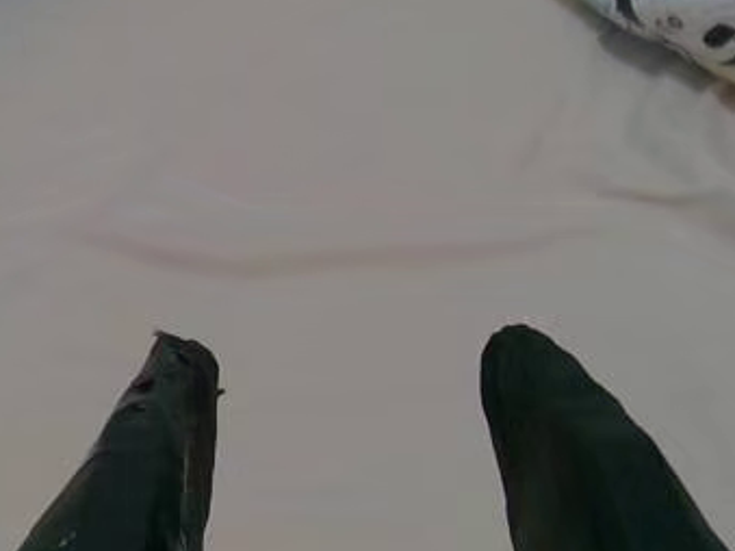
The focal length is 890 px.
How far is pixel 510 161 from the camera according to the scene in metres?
0.57

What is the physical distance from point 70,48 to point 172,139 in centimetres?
18.8

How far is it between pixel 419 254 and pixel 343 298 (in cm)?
5.3

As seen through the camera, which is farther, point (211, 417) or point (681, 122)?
point (681, 122)

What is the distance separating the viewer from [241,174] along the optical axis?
0.59 metres

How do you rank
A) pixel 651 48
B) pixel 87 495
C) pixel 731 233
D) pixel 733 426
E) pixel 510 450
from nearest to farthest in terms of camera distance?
pixel 87 495
pixel 510 450
pixel 733 426
pixel 731 233
pixel 651 48

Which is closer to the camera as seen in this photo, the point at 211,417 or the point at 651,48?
the point at 211,417

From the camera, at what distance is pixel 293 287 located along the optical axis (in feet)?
1.71

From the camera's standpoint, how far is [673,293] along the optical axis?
48.5cm

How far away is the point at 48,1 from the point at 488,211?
19.54 inches

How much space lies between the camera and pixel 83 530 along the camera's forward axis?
6.7cm

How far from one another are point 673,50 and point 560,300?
23.1cm

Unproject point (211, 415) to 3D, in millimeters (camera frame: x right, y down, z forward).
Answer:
(-17, 16, 97)

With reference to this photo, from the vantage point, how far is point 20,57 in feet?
2.47

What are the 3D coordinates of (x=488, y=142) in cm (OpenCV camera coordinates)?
(7.6, -8.5, 58.6)

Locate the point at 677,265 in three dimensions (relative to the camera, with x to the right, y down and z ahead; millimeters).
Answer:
(164, -5, 499)

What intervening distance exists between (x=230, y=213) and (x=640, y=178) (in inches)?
9.79

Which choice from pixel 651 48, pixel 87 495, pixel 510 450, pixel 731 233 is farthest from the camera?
pixel 651 48

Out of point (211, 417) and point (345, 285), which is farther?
point (345, 285)

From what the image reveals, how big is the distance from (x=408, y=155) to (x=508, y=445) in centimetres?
49.9

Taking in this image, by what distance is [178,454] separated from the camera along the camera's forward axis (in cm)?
7.8

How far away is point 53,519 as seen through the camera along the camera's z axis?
0.229ft

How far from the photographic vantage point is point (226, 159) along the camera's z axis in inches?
24.00
